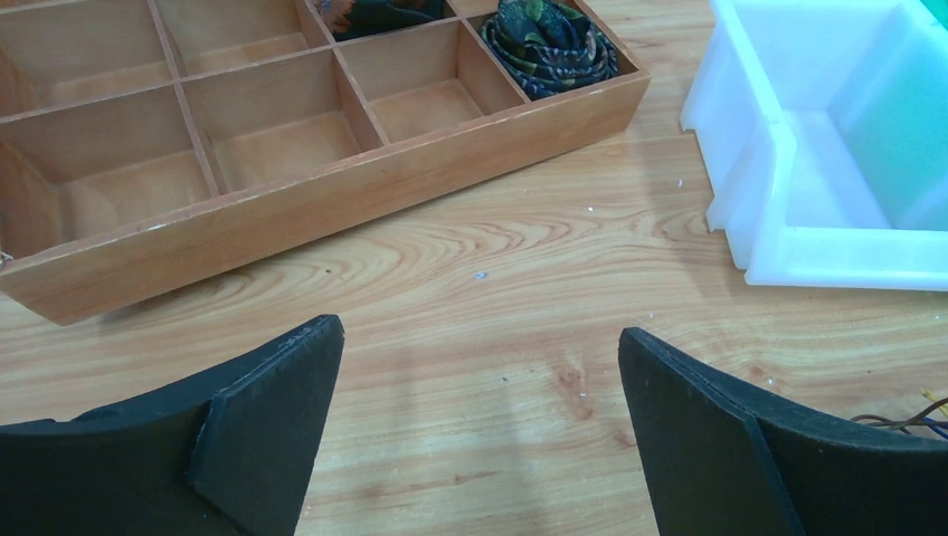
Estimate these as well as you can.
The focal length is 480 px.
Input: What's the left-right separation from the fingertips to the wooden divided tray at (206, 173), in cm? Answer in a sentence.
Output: The off-center distance of the wooden divided tray at (206, 173) from the gripper centerline is 13.2 centimeters left.
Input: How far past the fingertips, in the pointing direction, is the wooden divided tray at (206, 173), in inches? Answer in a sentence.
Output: Counting only the direction the gripper points, the wooden divided tray at (206, 173) is ahead of the jaw tips by 3.8 inches.
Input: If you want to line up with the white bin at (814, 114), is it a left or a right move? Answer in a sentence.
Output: To line up with the white bin at (814, 114), the gripper must shift right.
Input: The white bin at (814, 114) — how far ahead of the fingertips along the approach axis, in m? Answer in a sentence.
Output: The axial distance from the jaws to the white bin at (814, 114) is 0.230 meters.
